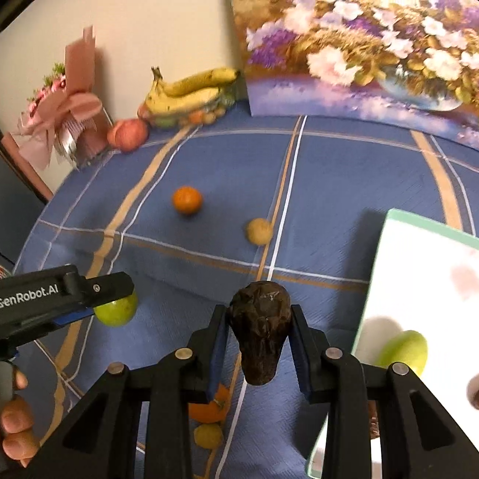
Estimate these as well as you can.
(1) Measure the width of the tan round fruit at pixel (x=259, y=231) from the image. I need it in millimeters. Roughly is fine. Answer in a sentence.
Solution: The true width of the tan round fruit at pixel (x=259, y=231) is 26 millimetres.
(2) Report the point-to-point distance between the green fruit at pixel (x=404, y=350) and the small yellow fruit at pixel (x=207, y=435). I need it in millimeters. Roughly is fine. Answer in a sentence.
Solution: From the green fruit at pixel (x=404, y=350) to the small yellow fruit at pixel (x=207, y=435) it is 150 millimetres.
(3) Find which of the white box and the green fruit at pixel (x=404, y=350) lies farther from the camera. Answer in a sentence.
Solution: Ranking the white box and the green fruit at pixel (x=404, y=350) by depth, the farther comes out as the white box.
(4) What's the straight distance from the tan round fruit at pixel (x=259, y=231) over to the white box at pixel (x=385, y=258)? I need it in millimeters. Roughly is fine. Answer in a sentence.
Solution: The 3D distance between the tan round fruit at pixel (x=259, y=231) and the white box comes to 121 millimetres.
